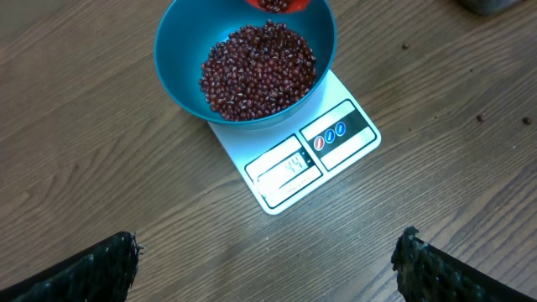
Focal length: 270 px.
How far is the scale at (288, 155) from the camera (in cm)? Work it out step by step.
Real size ≈ 15.2 cm
Edges: (239, 171), (353, 97)
Apparent size = sqrt((353 - 239)^2 + (171 - 97)^2) = 136 px
Depth = focal length * real size / apparent size = 270 * 15.2 / 136 = 30.2 cm
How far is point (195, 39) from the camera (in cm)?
29.8
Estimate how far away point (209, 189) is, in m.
0.318
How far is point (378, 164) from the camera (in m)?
0.305
